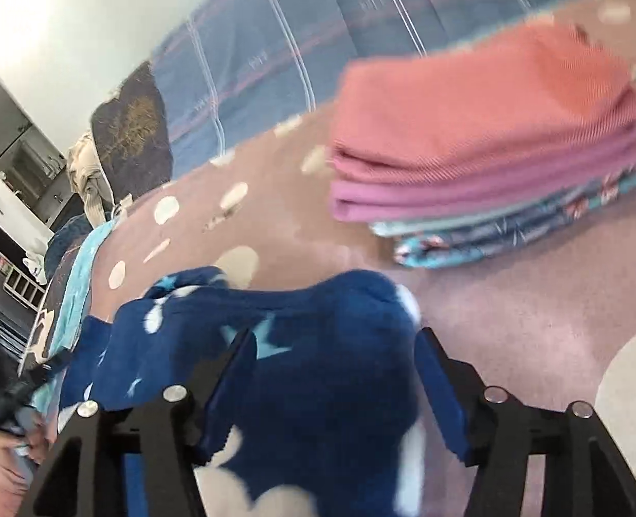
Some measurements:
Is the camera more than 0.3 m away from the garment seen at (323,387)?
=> no
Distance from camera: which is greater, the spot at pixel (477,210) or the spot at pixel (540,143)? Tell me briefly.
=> The spot at pixel (477,210) lies farther out.
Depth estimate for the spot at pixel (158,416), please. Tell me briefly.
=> It's about 0.064 m away.
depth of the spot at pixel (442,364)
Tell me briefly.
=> That's 0.088 m.
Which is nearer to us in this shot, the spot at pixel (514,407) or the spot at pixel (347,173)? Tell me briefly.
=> The spot at pixel (514,407) sits closer.
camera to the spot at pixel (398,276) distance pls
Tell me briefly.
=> Depth: 0.182 m.
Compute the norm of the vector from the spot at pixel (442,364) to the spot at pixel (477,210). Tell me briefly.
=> approx 0.084 m
